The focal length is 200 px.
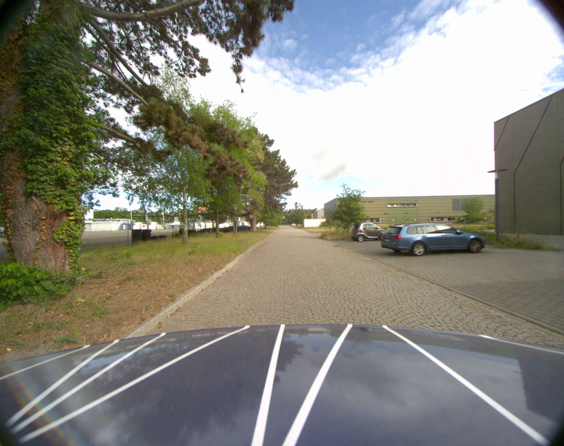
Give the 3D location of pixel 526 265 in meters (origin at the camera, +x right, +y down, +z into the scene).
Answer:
(8.66, 1.50, 6.92)

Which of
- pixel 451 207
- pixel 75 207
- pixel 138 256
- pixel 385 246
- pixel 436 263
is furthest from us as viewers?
pixel 451 207

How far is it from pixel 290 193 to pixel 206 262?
29.0 meters

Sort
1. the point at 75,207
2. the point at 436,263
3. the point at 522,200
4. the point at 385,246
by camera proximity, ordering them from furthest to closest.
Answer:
1. the point at 522,200
2. the point at 385,246
3. the point at 436,263
4. the point at 75,207

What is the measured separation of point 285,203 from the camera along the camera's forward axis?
124ft

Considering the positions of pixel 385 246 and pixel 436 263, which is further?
pixel 385 246

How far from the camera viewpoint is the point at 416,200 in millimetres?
70663

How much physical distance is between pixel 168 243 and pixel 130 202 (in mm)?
3527

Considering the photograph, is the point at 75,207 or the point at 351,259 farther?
the point at 351,259

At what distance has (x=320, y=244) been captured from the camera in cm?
1574

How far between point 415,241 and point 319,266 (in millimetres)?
4805

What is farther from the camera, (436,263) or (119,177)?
(119,177)

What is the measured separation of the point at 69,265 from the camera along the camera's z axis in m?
3.83

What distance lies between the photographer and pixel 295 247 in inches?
557

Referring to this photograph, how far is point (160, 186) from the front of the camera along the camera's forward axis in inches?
483

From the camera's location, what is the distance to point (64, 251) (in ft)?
12.1

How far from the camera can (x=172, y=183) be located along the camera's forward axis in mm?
13398

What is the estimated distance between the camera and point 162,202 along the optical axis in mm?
12304

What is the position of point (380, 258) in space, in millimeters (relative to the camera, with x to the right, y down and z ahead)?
(4797, 1718, 9513)

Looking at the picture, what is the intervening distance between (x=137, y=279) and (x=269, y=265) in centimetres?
447

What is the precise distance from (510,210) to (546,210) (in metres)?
2.32

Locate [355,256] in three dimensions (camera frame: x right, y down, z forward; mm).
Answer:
(3820, 1748, 10206)

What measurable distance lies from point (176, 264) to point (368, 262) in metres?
7.67
